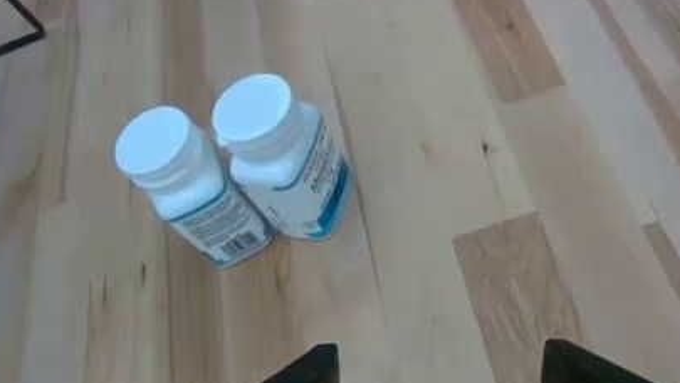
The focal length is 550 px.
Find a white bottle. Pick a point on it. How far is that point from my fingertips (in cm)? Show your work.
Where the fingertips would meet: pixel (440, 368), depth: about 11.0 cm
White bottle: pixel (167, 155), depth: about 24.4 cm
Ahead = object depth - fingertip depth = 24.4 - 11.0 = 13.4 cm
Right of the fingertips: about -11.0 cm
Down from the fingertips: about -7.2 cm
Straight-line distance = sqrt(ahead^2 + right^2 + down^2) = sqrt(13.4^2 + (-11.0)^2 + (-7.2)^2) = 18.8 cm
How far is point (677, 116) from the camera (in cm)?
28.4
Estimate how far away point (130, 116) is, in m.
0.389
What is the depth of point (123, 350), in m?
0.304
